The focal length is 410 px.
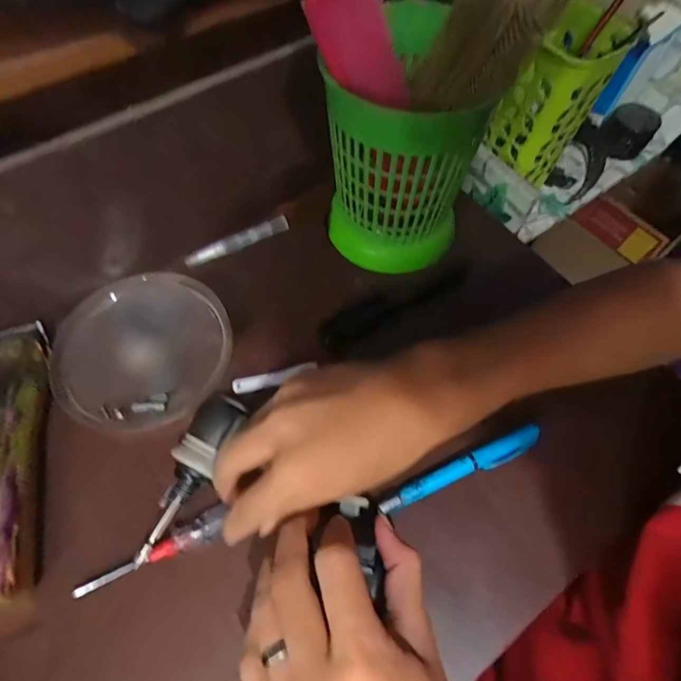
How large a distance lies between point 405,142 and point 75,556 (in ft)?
1.10

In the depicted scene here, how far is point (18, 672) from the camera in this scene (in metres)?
0.24

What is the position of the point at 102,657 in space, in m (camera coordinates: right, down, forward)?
(-0.143, 0.190, 0.246)

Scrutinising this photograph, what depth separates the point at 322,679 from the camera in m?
0.16

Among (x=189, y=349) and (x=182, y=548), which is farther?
(x=189, y=349)

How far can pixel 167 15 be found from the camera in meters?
0.22

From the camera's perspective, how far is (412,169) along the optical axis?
26.7 centimetres

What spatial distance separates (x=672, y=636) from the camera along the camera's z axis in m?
0.24

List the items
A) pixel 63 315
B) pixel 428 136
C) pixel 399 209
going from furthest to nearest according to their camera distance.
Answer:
pixel 63 315 → pixel 399 209 → pixel 428 136

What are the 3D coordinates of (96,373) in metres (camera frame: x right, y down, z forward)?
(-0.185, 0.025, 0.311)

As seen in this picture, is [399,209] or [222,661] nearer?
[222,661]

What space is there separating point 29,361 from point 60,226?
0.336ft

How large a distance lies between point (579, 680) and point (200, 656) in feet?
0.79

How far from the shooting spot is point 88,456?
288mm

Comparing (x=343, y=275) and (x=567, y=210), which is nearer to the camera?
(x=343, y=275)

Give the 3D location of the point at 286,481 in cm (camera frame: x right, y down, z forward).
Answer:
(-2.6, 6.8, 19.8)

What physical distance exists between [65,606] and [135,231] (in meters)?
0.26

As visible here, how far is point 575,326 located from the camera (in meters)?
0.25

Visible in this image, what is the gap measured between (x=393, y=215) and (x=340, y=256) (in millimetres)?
75

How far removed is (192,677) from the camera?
0.796ft

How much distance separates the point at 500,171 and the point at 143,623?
43.3 centimetres

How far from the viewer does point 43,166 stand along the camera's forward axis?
24.9 cm

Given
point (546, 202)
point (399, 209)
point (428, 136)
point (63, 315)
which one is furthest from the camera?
point (546, 202)
